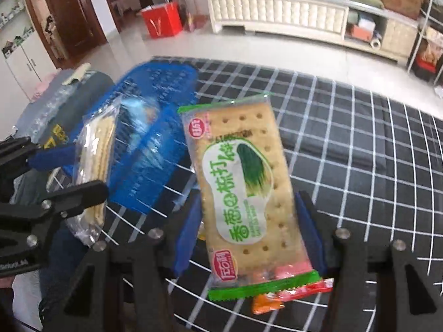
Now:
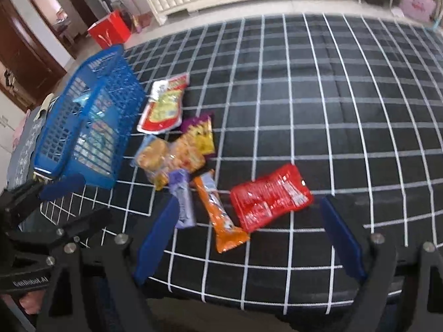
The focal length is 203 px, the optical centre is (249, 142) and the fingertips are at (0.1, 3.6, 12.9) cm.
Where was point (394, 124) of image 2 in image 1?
[418, 232]
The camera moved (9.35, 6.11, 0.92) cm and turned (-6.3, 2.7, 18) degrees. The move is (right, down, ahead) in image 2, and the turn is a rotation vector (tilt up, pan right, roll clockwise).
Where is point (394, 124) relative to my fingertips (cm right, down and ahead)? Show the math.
Same point in image 1: (418, 232)
Lens distortion: too large to triangulate
Depth: about 25.3 cm
Right of the camera: about 22.4 cm
Down from the camera: about -2.7 cm
Offset = (right, down, depth) - fingertips = (22.4, -2.7, 25.3) - (0.1, 3.6, 12.9) = (22.3, -6.3, 12.4) cm
Between the fingers? no
